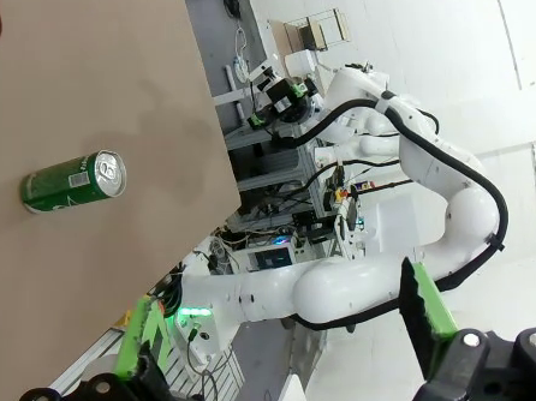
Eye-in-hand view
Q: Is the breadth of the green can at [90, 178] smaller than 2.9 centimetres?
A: Nope
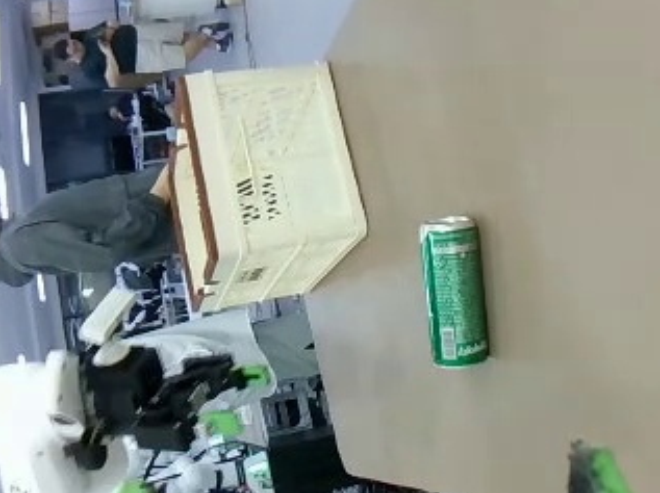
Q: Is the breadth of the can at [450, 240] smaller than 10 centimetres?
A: Yep
